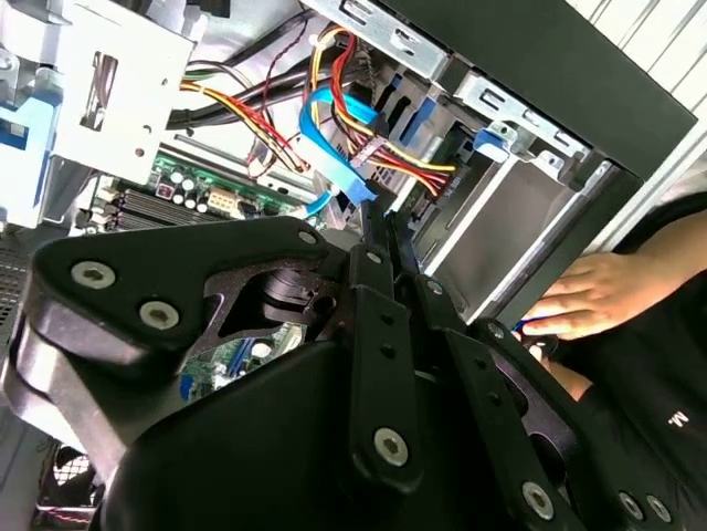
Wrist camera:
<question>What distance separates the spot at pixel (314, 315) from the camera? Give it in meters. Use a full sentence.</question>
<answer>The spot at pixel (314, 315) is at a depth of 0.114m.</answer>
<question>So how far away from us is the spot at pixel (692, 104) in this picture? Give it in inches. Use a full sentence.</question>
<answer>Looking through the camera, the spot at pixel (692, 104) is about 16.3in away.</answer>
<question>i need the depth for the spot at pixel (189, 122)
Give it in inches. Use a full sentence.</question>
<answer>The camera sees the spot at pixel (189, 122) at a depth of 10.6in.</answer>
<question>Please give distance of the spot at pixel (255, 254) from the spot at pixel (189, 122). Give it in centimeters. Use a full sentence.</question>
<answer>The estimated distance from the spot at pixel (189, 122) to the spot at pixel (255, 254) is 21.0cm.</answer>
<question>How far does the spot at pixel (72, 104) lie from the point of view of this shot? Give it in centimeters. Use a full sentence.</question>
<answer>The range from the camera to the spot at pixel (72, 104) is 15.7cm.</answer>
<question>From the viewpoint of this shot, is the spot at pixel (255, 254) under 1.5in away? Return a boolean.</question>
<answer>False</answer>
